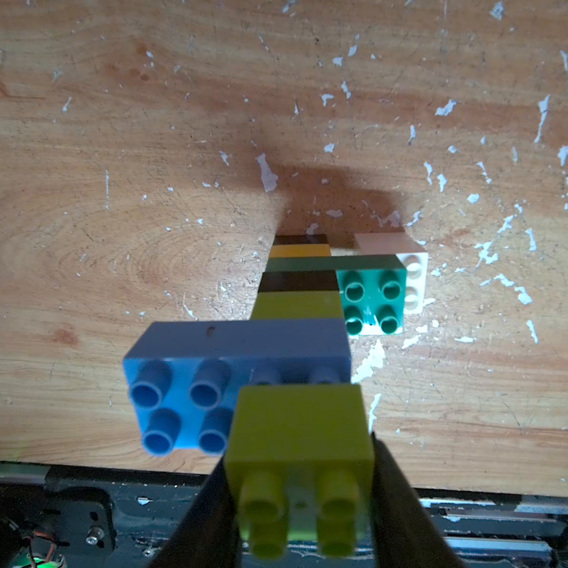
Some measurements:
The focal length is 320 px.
The lateral move that lines the hand up with the blue brick @ (190, 363) is one inch to the left.
In the camera picture, the vertical way to aim at the blue brick @ (190, 363) is up.
